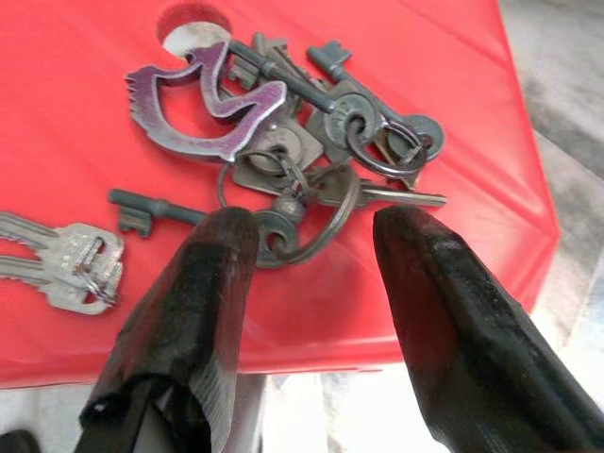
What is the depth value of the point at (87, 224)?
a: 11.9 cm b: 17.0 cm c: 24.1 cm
a
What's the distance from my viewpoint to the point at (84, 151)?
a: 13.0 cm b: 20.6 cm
a
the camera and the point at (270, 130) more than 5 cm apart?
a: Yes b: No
a
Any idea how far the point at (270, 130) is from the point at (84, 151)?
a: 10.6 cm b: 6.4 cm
b
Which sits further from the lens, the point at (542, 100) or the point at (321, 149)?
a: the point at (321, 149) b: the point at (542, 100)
b
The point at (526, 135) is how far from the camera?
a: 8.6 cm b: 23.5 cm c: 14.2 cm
c
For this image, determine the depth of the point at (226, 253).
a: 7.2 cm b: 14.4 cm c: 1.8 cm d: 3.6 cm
a
